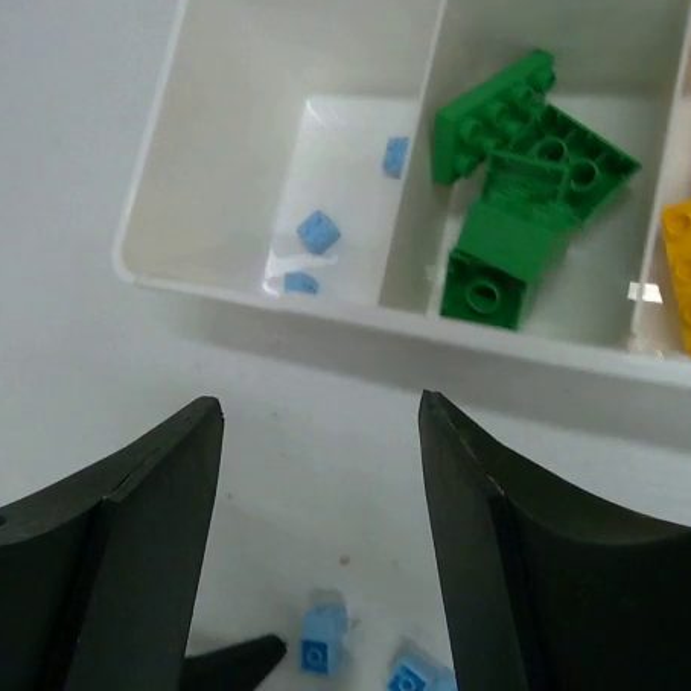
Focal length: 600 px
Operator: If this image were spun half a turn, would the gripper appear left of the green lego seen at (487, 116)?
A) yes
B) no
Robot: B
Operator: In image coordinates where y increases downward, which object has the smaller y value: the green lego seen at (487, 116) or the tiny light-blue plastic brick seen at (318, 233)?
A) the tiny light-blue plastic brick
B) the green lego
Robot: B
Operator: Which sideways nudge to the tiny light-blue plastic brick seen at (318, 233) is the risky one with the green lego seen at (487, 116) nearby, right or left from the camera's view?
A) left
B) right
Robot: B
